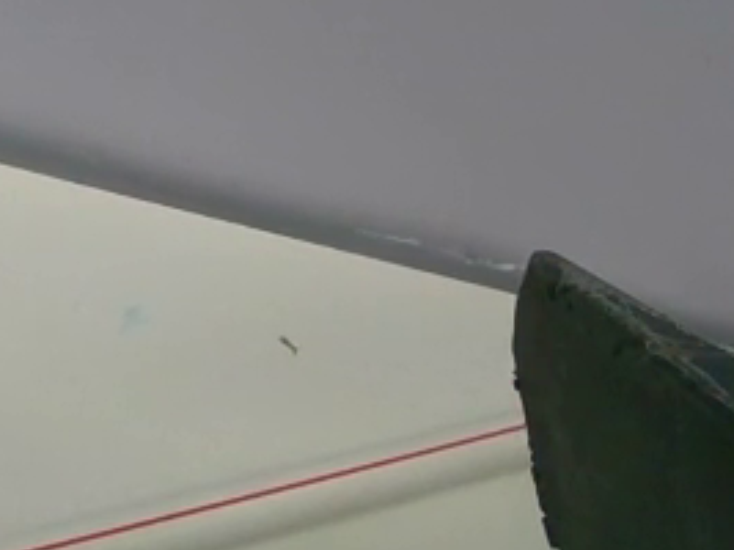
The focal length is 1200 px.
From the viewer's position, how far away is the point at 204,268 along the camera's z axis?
0.623 m

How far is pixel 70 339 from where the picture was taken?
56.3cm

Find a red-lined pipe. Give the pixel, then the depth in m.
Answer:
(114,532), 0.518 m

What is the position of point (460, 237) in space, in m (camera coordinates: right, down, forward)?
(0.051, -0.023, 0.698)

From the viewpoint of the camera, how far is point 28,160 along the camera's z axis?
62.3cm

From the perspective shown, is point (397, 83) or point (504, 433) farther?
point (504, 433)

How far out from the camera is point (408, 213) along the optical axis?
0.677 metres

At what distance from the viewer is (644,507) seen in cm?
11.2

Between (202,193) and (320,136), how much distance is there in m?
0.079

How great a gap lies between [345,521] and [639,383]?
47.9 cm

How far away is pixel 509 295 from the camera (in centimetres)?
71.5

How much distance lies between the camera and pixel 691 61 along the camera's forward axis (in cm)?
58.9

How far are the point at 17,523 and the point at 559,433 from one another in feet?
1.344

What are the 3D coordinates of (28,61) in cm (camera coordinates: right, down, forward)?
(-16.7, -10.5, 56.7)

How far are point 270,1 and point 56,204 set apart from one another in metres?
0.158

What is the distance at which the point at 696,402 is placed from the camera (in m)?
0.101

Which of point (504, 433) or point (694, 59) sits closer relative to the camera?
point (694, 59)
